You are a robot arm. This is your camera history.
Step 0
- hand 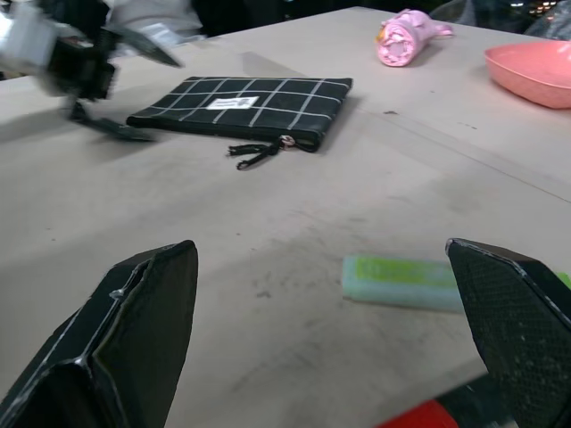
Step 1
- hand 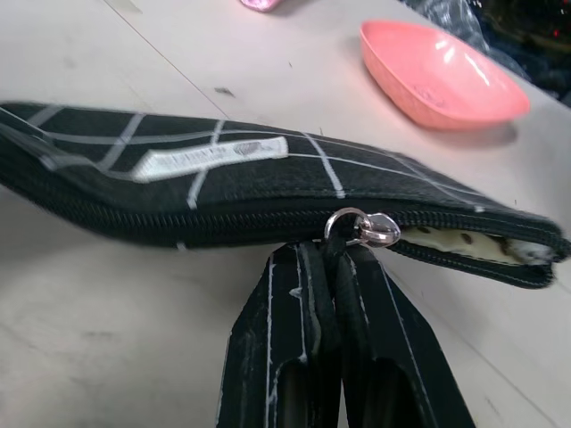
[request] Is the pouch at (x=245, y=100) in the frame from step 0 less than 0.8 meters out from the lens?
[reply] yes
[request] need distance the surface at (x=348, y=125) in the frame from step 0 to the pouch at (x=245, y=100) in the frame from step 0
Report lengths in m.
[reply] 0.106 meters
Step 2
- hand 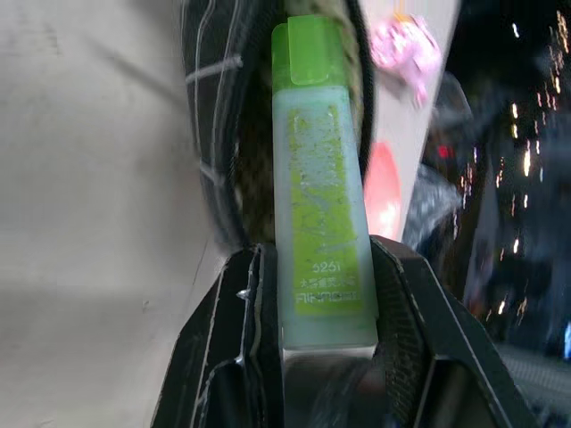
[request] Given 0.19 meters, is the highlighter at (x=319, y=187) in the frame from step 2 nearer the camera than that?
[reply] yes
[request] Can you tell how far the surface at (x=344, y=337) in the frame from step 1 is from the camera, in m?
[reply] 0.065 meters
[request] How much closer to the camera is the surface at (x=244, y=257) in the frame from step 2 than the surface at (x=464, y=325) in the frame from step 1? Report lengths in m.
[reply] 0.086 meters
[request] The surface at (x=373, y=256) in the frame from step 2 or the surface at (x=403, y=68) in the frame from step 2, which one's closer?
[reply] the surface at (x=373, y=256) in the frame from step 2
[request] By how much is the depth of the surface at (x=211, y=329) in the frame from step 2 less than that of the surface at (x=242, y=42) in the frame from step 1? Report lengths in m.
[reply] 0.224 meters
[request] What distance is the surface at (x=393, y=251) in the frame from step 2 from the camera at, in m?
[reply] 0.081 meters
